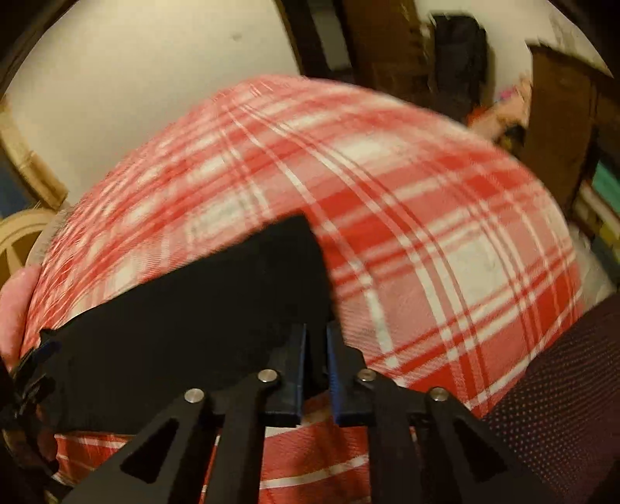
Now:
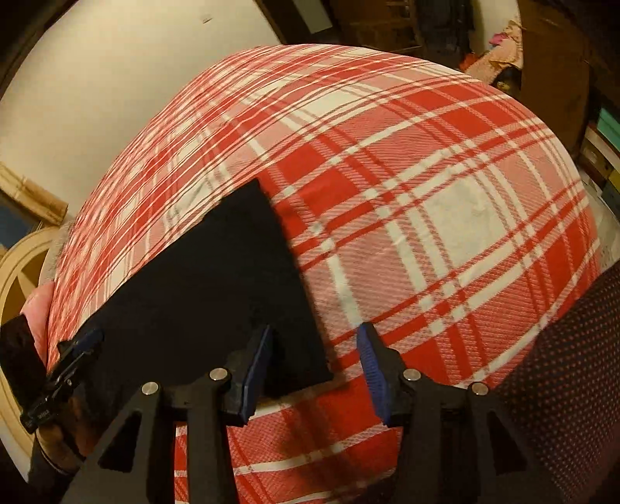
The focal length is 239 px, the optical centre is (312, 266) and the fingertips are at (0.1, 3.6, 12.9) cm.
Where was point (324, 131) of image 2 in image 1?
[361, 176]
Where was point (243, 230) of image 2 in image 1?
[283, 255]
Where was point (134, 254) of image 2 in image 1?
[146, 258]
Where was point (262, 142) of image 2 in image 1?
[299, 174]
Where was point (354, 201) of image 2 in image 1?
[389, 244]
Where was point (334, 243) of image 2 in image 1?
[372, 279]
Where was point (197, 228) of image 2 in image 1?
[236, 248]
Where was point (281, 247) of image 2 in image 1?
[323, 276]
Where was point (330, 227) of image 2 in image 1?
[368, 264]
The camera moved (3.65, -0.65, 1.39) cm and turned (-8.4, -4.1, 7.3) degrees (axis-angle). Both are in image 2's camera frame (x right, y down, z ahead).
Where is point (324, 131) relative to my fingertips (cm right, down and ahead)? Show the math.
Same point in image 1: (361, 176)
Lens distortion: large, but it mostly cancels out here
Without the rotation = (361, 176) rotated by (8.4, 4.1, -7.3) degrees = (368, 124)
Parallax in x = 368 − 324 = 44 px
Pixels from centre = 368 − 312 = 56 px
Depth = (focal length × move right − pixels from centre × move ahead) ÷ parallax = (239 × 3.65 − 56 × 1.39) ÷ 44 = (872.35 − 77.84) ÷ 44 = 794.51 ÷ 44 = 18.1 cm
Right of the camera ≈ 1.1 cm
Down from the camera ≈ -11.6 cm
From the fingertips = (right, down, depth) − fingertips = (1.1, -11.6, 18.1) − (0.1, 3.6, 12.9) = (1.0, -15.2, 5.2) cm
Between the fingers? no
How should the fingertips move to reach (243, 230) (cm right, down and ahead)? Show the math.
Same point in image 1: (283, 255)
Lens distortion: small
Without the rotation = (283, 255) rotated by (8.4, 4.1, -7.3) degrees = (296, 222)
Parallax in x = 296 − 243 = 53 px
Pixels from centre = 296 − 312 = -16 px
Depth = (focal length × move right − pixels from centre × move ahead) ÷ parallax = (239 × 3.65 − (-16) × 1.39) ÷ 53 = (872.35 − (-22.24)) ÷ 53 = 894.59 ÷ 53 = 16.9 cm
Right of the camera ≈ -5.1 cm
Down from the camera ≈ -2.7 cm
From the fingertips = (right, down, depth) − fingertips = (-5.1, -2.7, 16.9) − (0.1, 3.6, 12.9) = (-5.2, -6.3, 4.0) cm
Between the fingers? no
